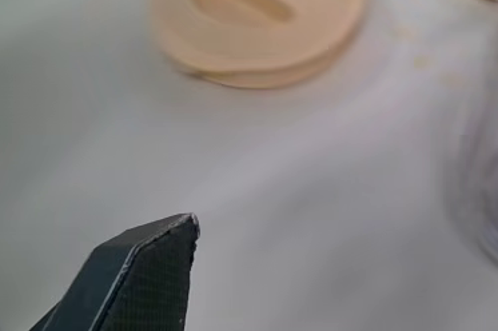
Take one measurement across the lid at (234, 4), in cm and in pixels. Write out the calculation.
Actual size ≈ 12.5 cm
Opposite edges: (151, 4), (365, 4)
Apparent size = 365 - 151 = 214 px
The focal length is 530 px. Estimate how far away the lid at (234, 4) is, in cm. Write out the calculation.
Distance from the camera = focal length * actual size / apparent size = 530 * 12.5 / 214 = 31.0 cm
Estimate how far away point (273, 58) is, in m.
0.29
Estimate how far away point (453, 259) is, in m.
0.25
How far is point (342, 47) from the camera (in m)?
0.32
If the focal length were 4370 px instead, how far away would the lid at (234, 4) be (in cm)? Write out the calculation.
Distance from the camera = focal length * actual size / apparent size = 4370 * 12.5 / 214 = 255.3 cm
